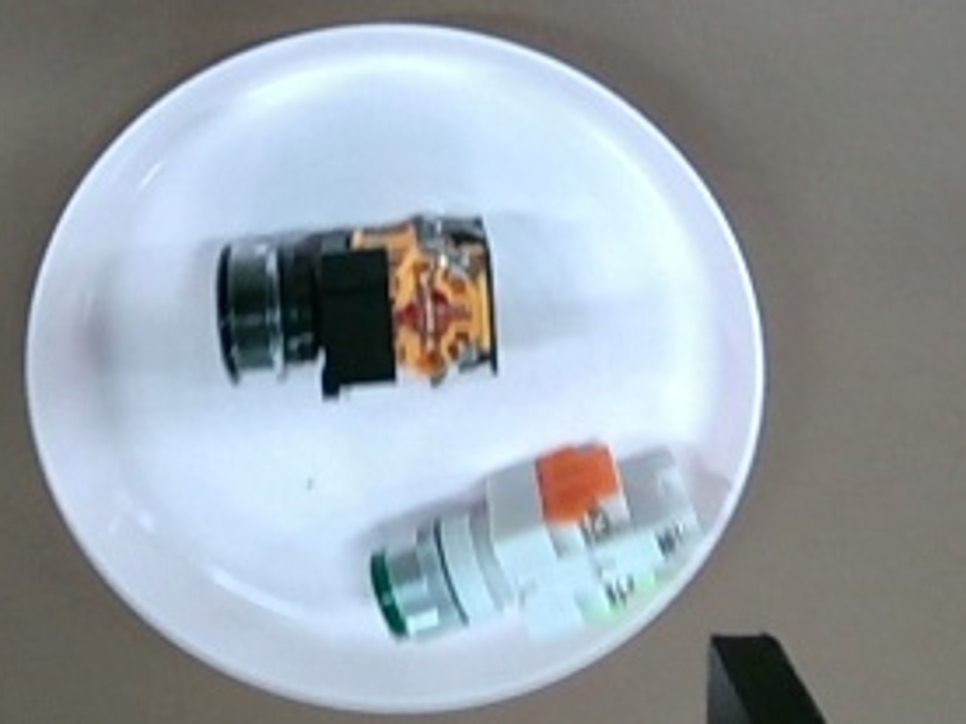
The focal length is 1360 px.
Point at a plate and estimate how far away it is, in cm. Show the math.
Pixel: (229, 505)
Edges: (29, 368), (764, 368)
Apparent span = 764 - 29 = 735 px
True span ≈ 18.5 cm
Depth = focal length × true span / apparent span = 1360 × 18.5 / 735 = 34.2 cm
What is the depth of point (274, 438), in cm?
36.1
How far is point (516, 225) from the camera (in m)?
0.345
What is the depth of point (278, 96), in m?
0.336
